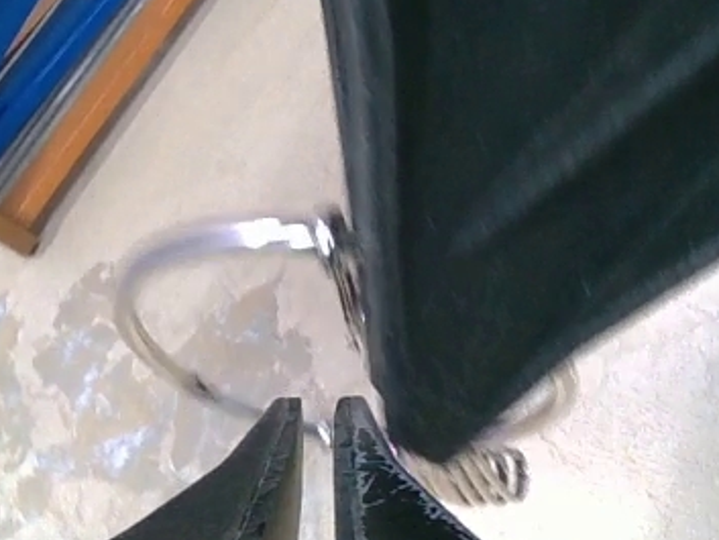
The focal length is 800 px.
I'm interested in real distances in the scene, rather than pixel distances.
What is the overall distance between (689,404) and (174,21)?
292mm

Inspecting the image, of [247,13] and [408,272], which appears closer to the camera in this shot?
[408,272]

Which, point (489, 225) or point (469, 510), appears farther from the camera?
point (469, 510)

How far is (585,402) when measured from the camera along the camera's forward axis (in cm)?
28.2

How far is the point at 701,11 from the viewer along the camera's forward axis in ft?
0.267

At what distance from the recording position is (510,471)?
280mm

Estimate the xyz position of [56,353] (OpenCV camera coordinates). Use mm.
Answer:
(-137, 38, 357)

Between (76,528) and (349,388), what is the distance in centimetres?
12.7

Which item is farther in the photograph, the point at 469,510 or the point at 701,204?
the point at 469,510

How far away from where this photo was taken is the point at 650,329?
28.6 centimetres

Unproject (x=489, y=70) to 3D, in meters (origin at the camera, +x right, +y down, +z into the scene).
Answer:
(0.014, -0.022, 0.088)

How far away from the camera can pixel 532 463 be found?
0.279m

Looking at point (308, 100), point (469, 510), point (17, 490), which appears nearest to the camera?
point (469, 510)

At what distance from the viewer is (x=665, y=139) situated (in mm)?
95

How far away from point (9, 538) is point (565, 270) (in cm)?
30.4

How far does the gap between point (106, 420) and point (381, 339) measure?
0.854ft

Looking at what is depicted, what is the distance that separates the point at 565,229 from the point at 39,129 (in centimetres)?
35.6

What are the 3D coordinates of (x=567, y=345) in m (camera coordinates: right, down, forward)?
(0.028, 0.010, 0.108)

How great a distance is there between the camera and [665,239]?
100mm

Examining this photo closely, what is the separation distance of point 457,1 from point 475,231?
28 mm

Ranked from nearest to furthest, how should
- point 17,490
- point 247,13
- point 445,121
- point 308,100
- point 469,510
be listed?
point 445,121 → point 469,510 → point 17,490 → point 308,100 → point 247,13

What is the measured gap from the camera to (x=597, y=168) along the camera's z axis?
9.4 centimetres

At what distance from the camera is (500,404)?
11.4 cm
